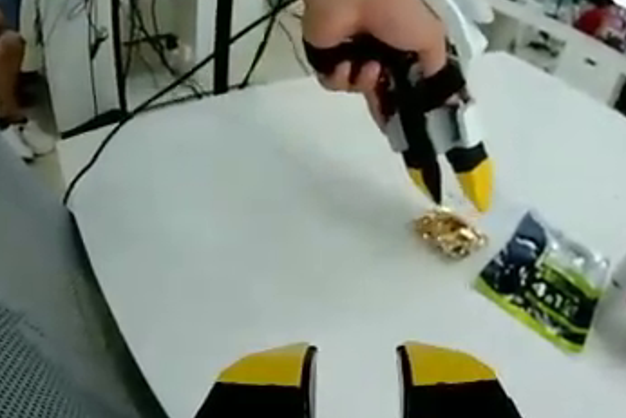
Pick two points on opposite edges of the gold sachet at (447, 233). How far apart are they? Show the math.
True size ≈ 5.9 cm
Edge pixels: (424, 214), (471, 253)
Apparent size = √((471 - 424)² + (253 - 214)²) = 61 px
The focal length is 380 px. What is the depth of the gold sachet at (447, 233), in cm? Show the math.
Depth = focal length × true size / apparent size = 380 × 5.9 / 61 = 36.8 cm
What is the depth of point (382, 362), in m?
0.242
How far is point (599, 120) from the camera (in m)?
0.806
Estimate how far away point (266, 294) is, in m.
0.269
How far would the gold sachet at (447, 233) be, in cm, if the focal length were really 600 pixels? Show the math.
Depth = focal length × true size / apparent size = 600 × 5.9 / 61 = 58.0 cm
